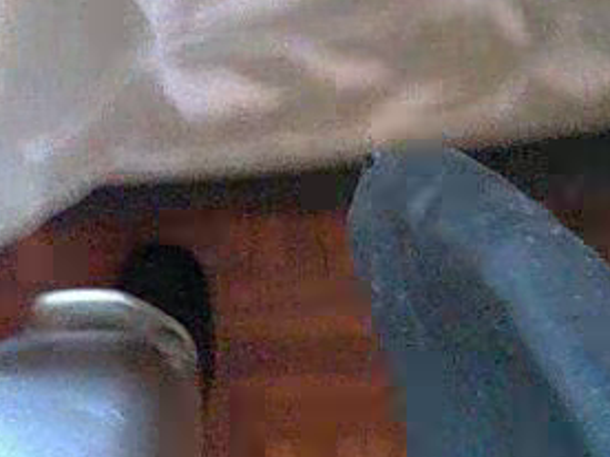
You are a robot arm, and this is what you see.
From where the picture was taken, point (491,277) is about 7 cm away.
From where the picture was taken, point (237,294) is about 65 cm away.
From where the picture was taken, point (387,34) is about 21 cm away.
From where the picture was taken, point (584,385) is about 6 cm away.
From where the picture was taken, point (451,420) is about 8 cm away.
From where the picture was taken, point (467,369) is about 7 cm away.
